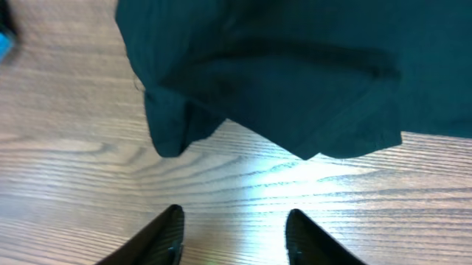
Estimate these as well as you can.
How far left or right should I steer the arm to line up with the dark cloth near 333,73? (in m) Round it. Should be 0.07 metres to the right.
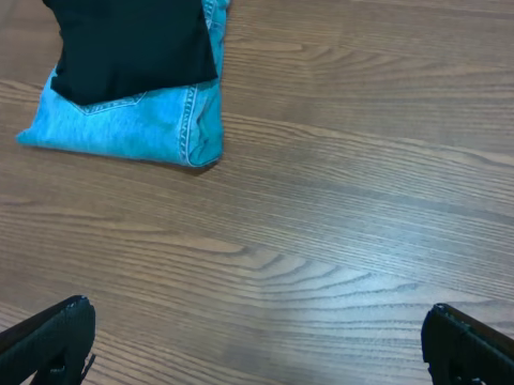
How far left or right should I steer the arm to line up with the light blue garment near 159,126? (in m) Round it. Should be 0.12 metres to the left.
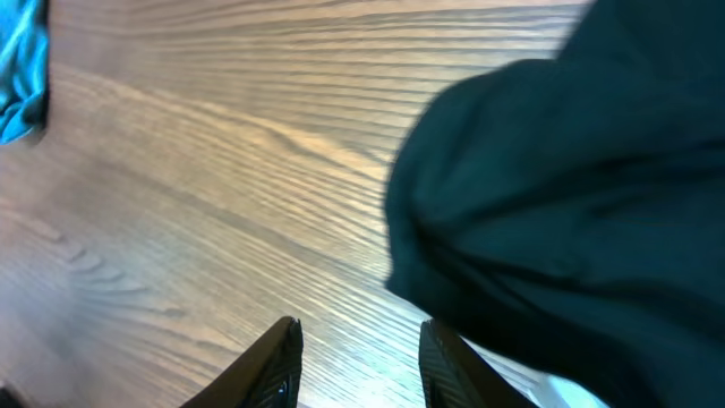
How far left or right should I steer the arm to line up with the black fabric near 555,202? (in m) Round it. Should be 0.09 metres to the right.
